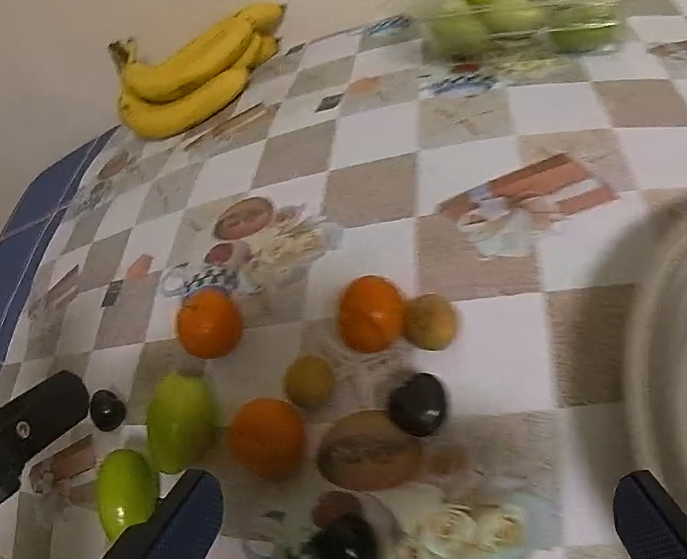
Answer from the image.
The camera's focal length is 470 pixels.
Query: Next: the oranges at <266, 436> or the surface at <162, 14>, which is closer to the camera?
Result: The oranges at <266, 436>
Query: How much distance separates the camera from the dark fruit at <345, 547>?
Result: Approximately 6.6 inches
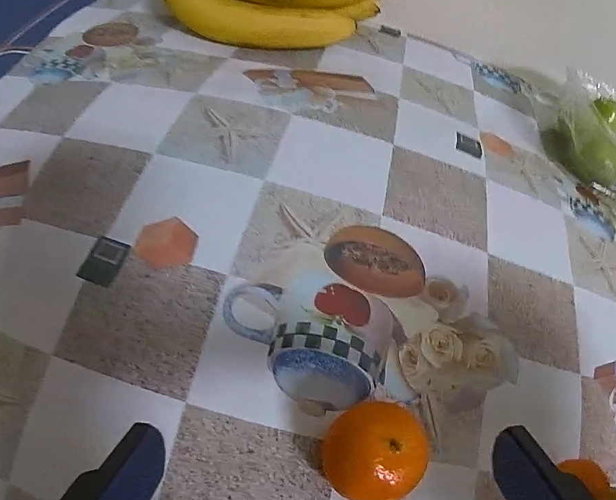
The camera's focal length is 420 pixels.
Query: Next: the surface at <27, 74> or the orange mandarin at <376, 453>, which is closer to the camera?
Result: The orange mandarin at <376, 453>
Query: How much distance separates the camera from the surface at <208, 192>?
Result: Approximately 8.6 inches
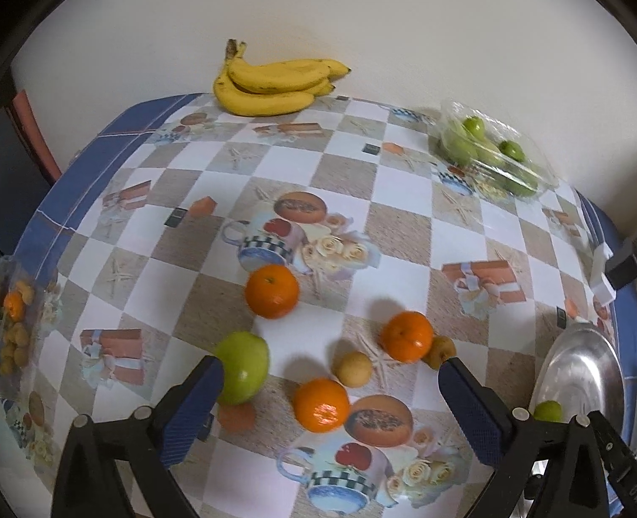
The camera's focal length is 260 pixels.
Query: Next: the surface at <489, 138> or the tangerine at <321, 404>, which is closer to the camera?
Result: The tangerine at <321, 404>
Query: How much distance separates the camera from the surface at <241, 404>?
Result: Approximately 6.3 inches
